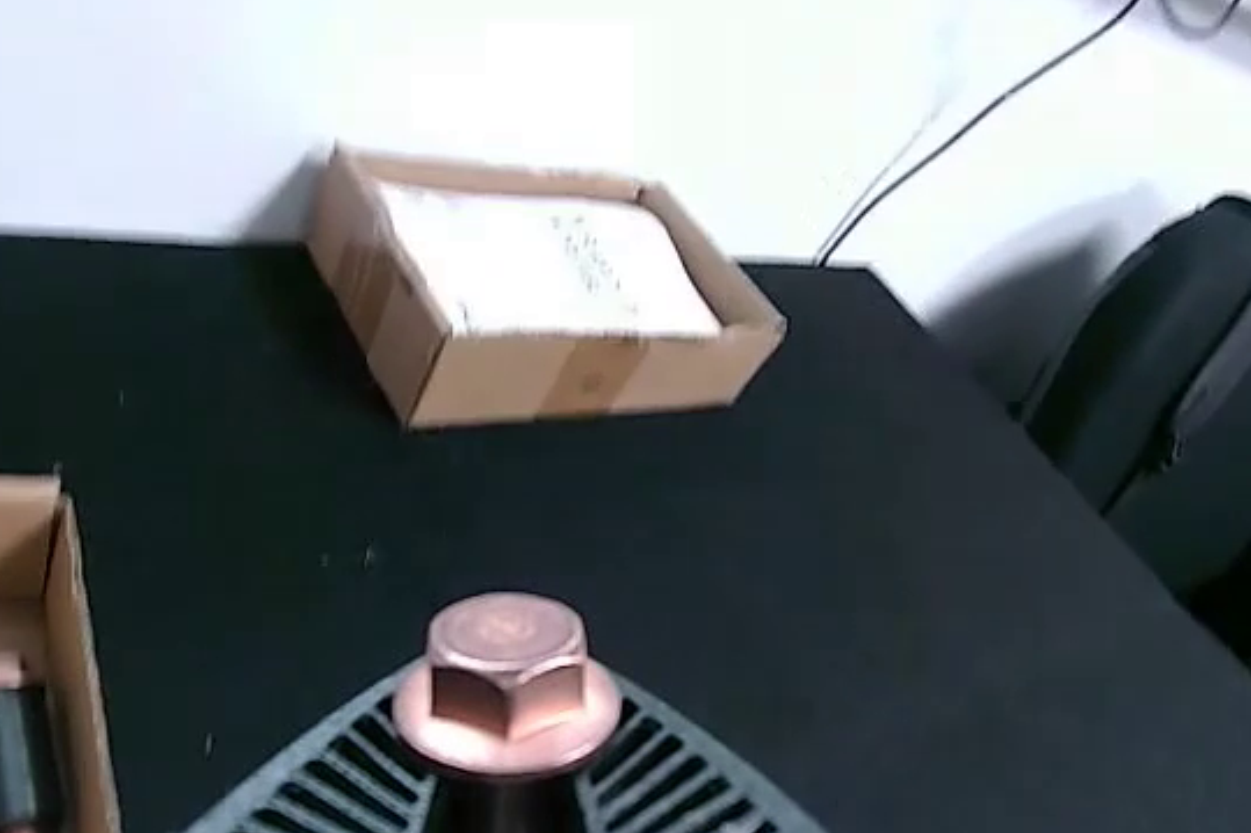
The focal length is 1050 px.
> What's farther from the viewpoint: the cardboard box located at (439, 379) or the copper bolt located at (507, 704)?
The cardboard box.
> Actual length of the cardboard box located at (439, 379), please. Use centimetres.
21.0 centimetres.
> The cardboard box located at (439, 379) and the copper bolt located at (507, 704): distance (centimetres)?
31.6 centimetres.
